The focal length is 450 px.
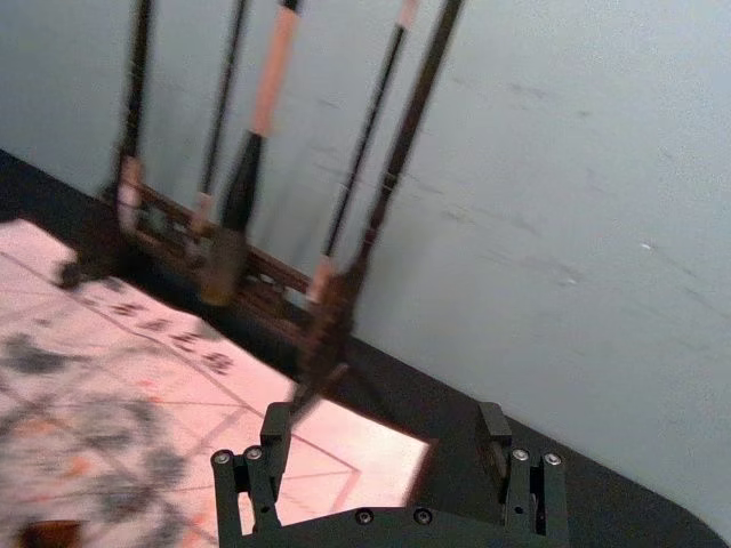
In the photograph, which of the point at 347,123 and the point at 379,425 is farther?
the point at 347,123

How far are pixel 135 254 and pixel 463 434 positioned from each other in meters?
0.365

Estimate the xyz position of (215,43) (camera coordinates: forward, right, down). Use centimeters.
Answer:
(46.9, -15.5, -24.2)

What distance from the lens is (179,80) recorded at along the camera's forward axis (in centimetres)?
49.5

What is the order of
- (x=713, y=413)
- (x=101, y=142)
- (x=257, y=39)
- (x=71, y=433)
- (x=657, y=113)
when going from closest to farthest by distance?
1. (x=71, y=433)
2. (x=657, y=113)
3. (x=713, y=413)
4. (x=257, y=39)
5. (x=101, y=142)

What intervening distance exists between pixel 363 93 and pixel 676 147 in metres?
0.264

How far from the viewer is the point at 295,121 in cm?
45.8

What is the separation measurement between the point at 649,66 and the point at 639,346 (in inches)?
8.95

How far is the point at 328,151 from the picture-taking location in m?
0.453

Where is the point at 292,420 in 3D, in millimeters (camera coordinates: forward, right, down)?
(345, -53, 113)

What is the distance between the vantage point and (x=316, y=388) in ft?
1.167

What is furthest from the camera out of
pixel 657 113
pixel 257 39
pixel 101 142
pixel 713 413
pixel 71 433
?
pixel 101 142

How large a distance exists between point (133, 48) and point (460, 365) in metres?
0.398

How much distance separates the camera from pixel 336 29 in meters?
0.418

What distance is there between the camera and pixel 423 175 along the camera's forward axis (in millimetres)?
418

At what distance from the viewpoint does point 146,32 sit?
337mm

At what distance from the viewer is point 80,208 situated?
0.553m

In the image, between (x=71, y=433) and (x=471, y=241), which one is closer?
(x=71, y=433)

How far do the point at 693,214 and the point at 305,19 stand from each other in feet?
1.242

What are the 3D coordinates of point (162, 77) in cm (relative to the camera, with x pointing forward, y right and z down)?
(50.2, -22.5, -22.2)

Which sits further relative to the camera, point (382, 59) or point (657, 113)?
point (382, 59)

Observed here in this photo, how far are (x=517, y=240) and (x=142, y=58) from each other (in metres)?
0.344

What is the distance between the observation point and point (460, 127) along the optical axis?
0.395m
